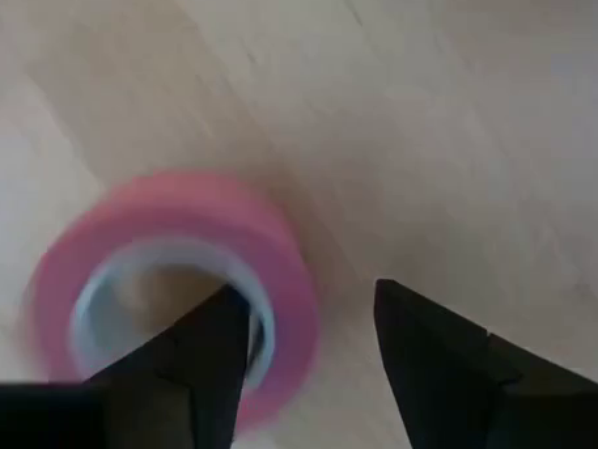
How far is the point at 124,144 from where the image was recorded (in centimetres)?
11.6

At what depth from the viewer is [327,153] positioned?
11.1 cm

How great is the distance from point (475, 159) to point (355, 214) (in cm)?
3.2

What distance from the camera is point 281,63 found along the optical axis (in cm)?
10.8

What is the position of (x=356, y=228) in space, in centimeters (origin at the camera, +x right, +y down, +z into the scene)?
(1.5, 0.1, 11.2)

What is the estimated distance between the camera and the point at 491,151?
4.17 inches

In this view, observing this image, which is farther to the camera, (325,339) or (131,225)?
(325,339)

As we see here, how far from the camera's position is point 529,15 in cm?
10.1

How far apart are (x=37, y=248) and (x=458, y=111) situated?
12.5 centimetres

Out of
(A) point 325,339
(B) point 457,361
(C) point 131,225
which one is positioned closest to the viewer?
(B) point 457,361

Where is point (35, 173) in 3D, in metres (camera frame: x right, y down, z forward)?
(-0.078, -0.015, 0.121)

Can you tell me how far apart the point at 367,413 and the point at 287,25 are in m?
0.11

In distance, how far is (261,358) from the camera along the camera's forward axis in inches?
3.92

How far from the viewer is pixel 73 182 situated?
0.12 m

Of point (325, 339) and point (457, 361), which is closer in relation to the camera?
point (457, 361)

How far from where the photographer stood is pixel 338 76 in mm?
107
